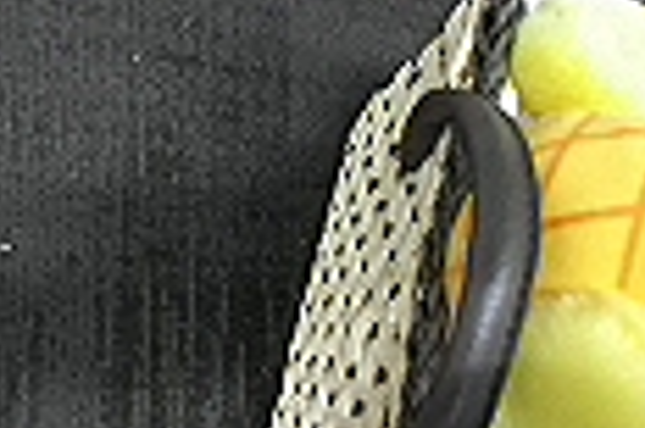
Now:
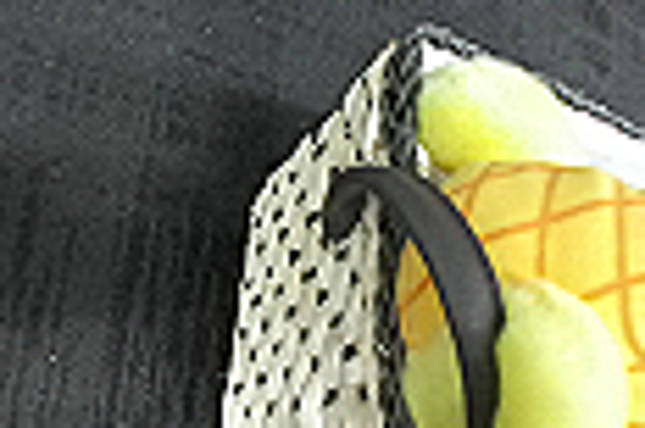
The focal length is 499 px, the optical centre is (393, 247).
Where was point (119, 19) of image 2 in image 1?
[66, 30]
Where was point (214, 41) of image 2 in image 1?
[196, 36]
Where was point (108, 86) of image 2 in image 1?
[62, 120]
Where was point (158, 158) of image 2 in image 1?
[142, 203]
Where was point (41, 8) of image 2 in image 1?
out of view
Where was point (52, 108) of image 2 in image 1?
out of view
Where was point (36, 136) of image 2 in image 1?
out of view
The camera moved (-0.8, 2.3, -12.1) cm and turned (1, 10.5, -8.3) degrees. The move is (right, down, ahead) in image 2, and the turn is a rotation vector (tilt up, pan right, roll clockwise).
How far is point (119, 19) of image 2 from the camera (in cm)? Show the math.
Match in image 1: (66, 30)
Lens distortion: small
Corrected for the turn = (66, 30) rotated by (-1, -10.5, 8.3) degrees = (-38, -49)
Parallax in x = -38 − 119 = -157 px
Pixels from centre = -38 − 393 = -431 px
Depth = (focal length × move right − pixels from centre × move ahead) / parallax = (499 × (-0.8) − (-431) × (-12.1)) / (-157) = (-399.2 − 5215.1) / (-157) = -5614.3 / (-157) = 35.8 cm
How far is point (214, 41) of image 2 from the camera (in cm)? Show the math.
Match in image 1: (196, 36)
Lens distortion: small
Corrected for the turn = (196, 36) rotated by (-1, -10.5, 8.3) degrees = (120, -7)
Parallax in x = 120 − 214 = -94 px
Pixels from centre = 120 − 393 = -273 px
Depth = (focal length × move right − pixels from centre × move ahead) / parallax = (499 × (-0.8) − (-273) × (-12.1)) / (-94) = (-399.2 − 3303.3) / (-94) = -3702.5 / (-94) = 39.4 cm
